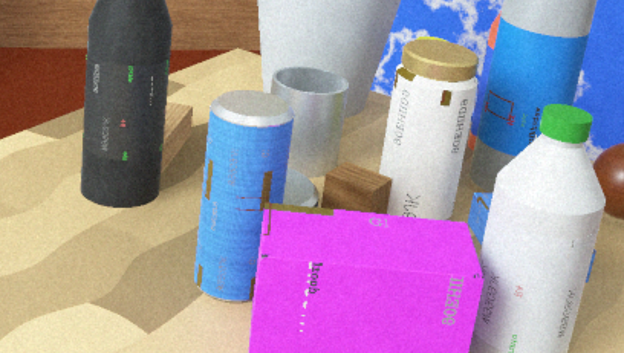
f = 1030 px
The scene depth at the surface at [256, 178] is 25 inches.
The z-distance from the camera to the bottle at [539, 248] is 24 inches.
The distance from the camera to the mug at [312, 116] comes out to 33 inches.
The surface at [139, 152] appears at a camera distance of 30 inches.
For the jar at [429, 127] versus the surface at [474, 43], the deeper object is the surface at [474, 43].
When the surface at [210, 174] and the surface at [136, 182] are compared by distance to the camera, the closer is the surface at [210, 174].
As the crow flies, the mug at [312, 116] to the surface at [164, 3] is 7 inches.
